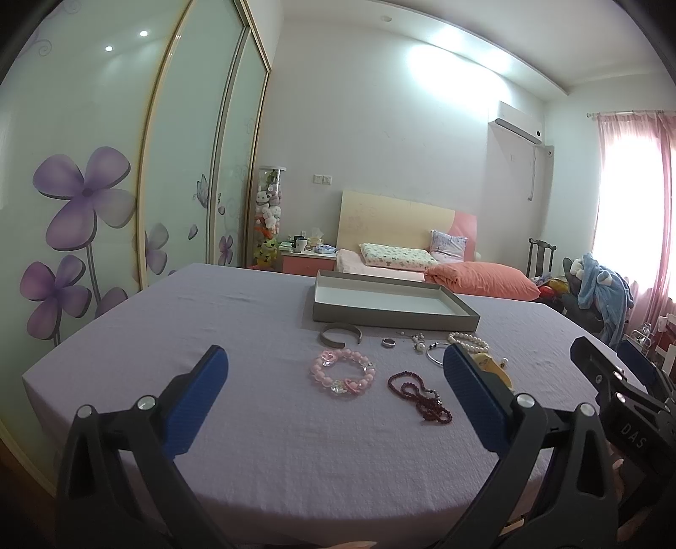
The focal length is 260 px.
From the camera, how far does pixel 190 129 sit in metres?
1.030

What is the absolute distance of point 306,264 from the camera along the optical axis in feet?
7.213

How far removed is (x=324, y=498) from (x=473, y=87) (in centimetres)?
344.5

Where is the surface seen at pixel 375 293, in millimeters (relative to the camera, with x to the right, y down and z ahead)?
(92, 43, 612)

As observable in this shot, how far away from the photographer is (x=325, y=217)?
2.454 meters

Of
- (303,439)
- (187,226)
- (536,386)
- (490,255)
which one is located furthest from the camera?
(490,255)

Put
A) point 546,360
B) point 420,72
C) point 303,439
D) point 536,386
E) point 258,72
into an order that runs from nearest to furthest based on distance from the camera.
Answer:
point 303,439
point 536,386
point 546,360
point 258,72
point 420,72

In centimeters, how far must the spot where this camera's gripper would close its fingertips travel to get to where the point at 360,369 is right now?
21.6

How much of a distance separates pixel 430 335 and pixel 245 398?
13.01 inches

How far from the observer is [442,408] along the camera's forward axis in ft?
0.831

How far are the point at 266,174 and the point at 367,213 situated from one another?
1015mm

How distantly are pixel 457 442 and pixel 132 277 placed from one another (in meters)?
1.058

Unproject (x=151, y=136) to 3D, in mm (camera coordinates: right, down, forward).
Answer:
(-691, -519, 676)

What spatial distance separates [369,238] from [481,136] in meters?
1.785

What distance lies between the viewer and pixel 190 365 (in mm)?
270

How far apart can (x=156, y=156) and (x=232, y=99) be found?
92.2 centimetres

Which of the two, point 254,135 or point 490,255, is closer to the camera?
point 254,135

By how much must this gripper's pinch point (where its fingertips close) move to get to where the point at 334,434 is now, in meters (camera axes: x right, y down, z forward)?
(-0.002, 0.116, 0.083)

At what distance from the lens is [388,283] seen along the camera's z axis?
0.641m

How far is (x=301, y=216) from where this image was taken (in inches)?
95.92

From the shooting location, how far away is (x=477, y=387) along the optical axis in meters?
0.078

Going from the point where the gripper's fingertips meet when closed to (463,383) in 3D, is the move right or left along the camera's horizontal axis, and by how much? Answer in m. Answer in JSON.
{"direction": "right", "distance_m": 0.050}

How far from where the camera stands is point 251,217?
2327 mm

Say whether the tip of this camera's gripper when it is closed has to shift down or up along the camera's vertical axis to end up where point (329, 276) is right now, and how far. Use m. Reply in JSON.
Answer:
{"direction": "up", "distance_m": 0.033}

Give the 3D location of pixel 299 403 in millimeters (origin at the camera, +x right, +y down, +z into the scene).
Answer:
(-40, 135, 250)

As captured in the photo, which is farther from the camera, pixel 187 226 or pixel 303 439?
pixel 187 226

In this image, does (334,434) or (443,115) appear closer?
(334,434)
